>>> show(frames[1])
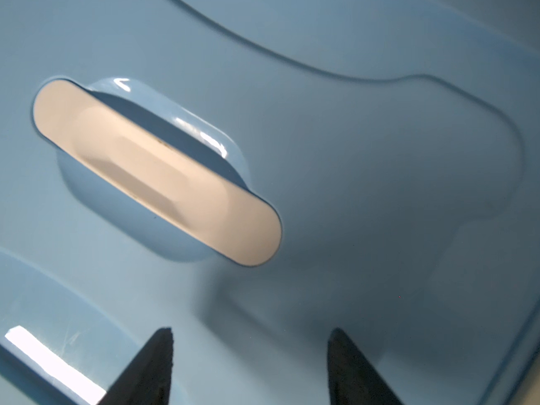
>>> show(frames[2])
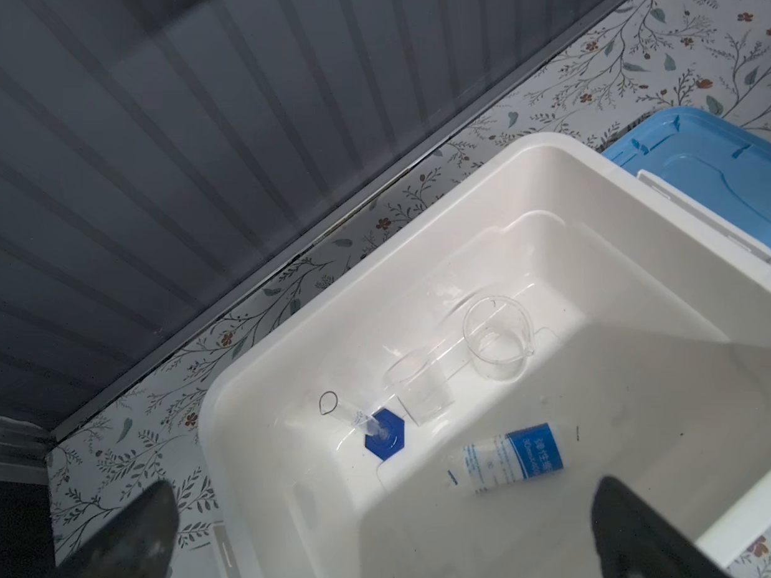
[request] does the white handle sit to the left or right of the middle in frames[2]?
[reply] right
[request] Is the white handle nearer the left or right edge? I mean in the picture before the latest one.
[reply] left
